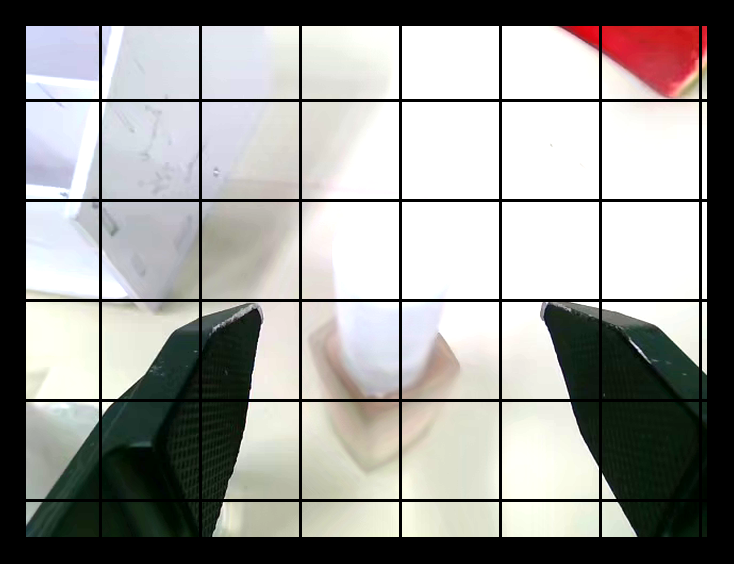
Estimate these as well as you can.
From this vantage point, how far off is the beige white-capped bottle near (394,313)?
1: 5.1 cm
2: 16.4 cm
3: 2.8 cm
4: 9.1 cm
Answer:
4
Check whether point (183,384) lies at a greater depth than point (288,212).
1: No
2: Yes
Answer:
1
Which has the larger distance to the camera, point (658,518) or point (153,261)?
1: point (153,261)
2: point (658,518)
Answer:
1
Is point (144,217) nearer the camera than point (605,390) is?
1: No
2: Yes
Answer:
1
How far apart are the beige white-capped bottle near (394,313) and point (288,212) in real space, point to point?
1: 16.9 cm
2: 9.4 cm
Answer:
1
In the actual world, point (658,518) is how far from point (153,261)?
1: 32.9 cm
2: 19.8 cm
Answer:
2
